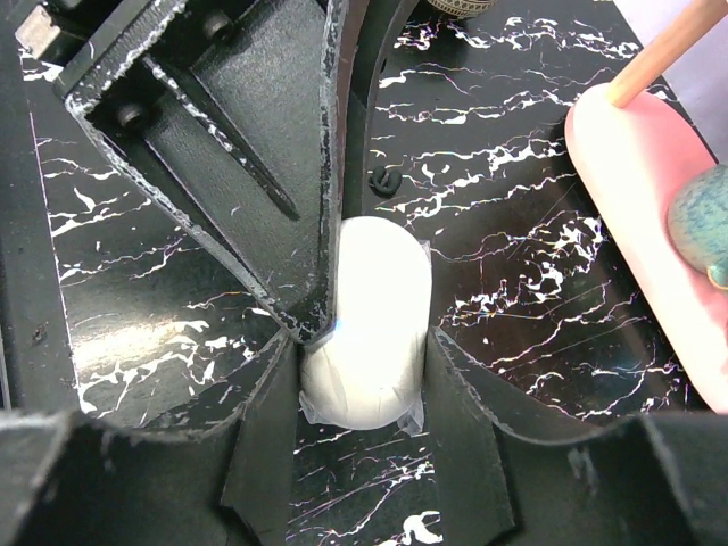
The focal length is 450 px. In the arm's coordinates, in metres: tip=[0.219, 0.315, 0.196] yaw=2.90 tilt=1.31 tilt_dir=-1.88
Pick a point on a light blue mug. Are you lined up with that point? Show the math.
Light blue mug: at (698, 207)
Spot straight below the gripper: (363, 335)
Offset right in the image ≈ 0.327 m
Offset up in the image ≈ 0.171 m
Image right, in the arm's axes = (cos(yaw), sin(yaw)) = (cos(2.90), sin(2.90)) = (-0.971, 0.239)
Image up, in the arm's axes = (-sin(yaw), cos(yaw)) = (-0.239, -0.971)
Move = offset right * image right + offset up * image up = 0.327 * (-0.971, 0.239) + 0.171 * (-0.239, -0.971) = (-0.358, -0.088) m
New position = tip + move = (0.219, 0.315) + (-0.358, -0.088) = (-0.139, 0.227) m
Length of the move = sqrt((-0.358)^2 + (-0.088)^2) = 0.369 m
Lined up (within 0.02 m)? 0.369 >= 0.02, so no
